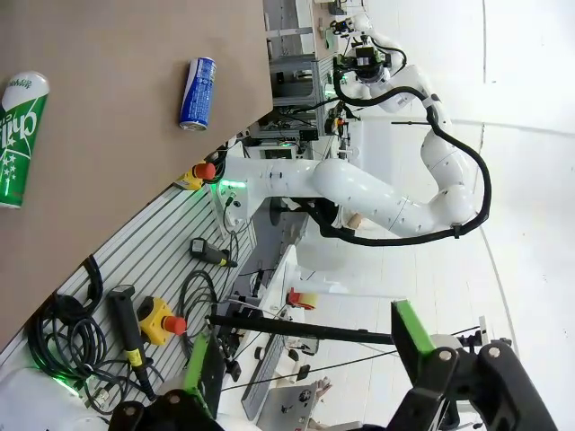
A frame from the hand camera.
(1) which one closer to camera, the spot at pixel <28, 280> or the spot at pixel <116, 320>?
Solution: the spot at pixel <28, 280>
(2) which of the spot at pixel <334, 123> and the spot at pixel <252, 48> does the camera see from farther away
Solution: the spot at pixel <334, 123>
(3) The spot at pixel <535, 217> is further than the spot at pixel <110, 46> by how much? Round it.
Solution: 313 centimeters
(4) Let me know the depth of the spot at pixel <46, 192>. Round it.
Solution: 30 centimeters
(5) Work out how far the spot at pixel <46, 192> is from the spot at pixel <252, 48>. Round it.
Solution: 70 centimeters
